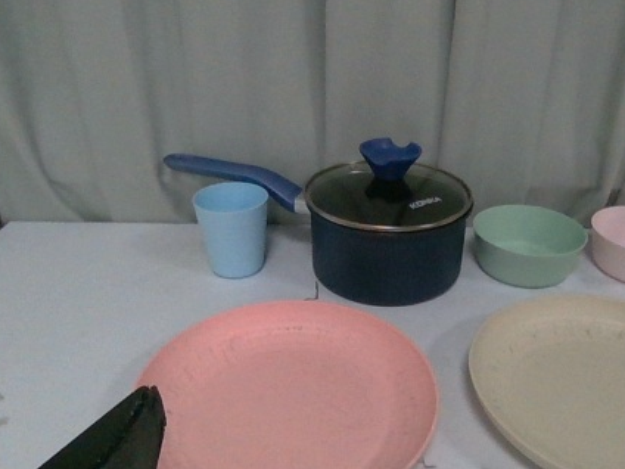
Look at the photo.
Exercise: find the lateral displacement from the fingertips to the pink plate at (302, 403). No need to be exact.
35 millimeters left.
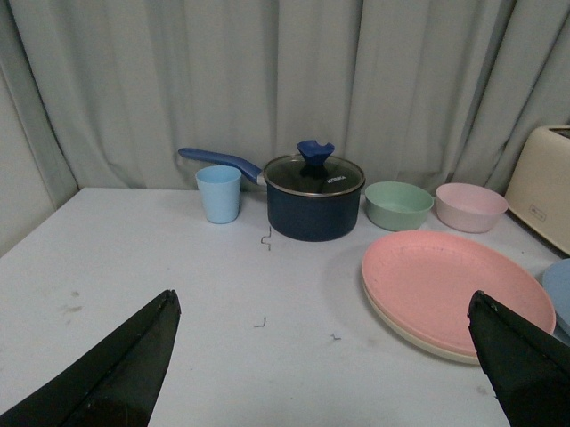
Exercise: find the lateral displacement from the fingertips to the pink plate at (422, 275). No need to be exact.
184 millimeters right.
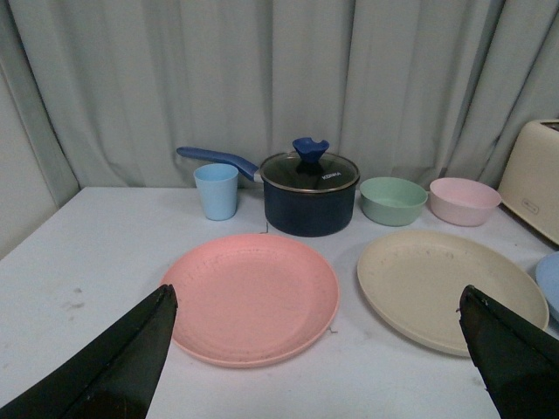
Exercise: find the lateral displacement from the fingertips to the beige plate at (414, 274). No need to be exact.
182 millimeters right.
